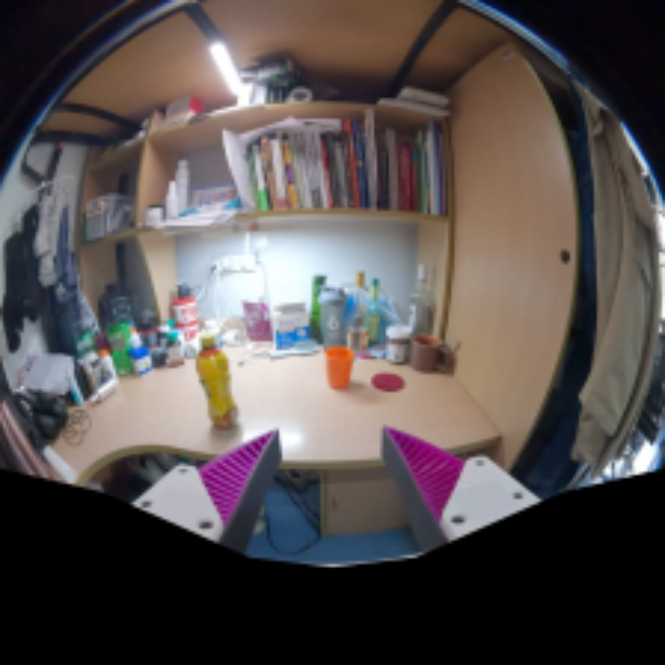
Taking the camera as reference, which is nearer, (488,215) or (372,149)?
(488,215)

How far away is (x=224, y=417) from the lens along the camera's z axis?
0.496 meters

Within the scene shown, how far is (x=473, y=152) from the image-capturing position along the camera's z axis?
493 mm

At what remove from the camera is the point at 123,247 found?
0.799m

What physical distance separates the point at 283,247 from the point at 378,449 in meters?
0.863

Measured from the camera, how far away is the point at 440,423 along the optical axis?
54.1 centimetres

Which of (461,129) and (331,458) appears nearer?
(331,458)

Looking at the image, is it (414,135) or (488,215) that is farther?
(414,135)

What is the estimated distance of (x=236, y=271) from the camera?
105.7cm

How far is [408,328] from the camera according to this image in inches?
32.13

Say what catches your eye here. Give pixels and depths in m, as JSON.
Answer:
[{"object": "pale wooden desk", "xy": [298, 417], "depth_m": 0.569}, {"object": "yellow bottle", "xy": [215, 384], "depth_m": 0.471}]

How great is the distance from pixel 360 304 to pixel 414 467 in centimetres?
79.1

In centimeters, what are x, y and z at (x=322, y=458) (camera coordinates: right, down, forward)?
(-2.3, 24.1, 44.8)

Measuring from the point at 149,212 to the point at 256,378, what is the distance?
0.637m

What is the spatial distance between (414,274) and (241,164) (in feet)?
2.706

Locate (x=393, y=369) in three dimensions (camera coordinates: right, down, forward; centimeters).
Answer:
(18.6, 12.1, 79.6)

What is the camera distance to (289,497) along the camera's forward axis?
111.6 centimetres

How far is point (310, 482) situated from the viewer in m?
1.212
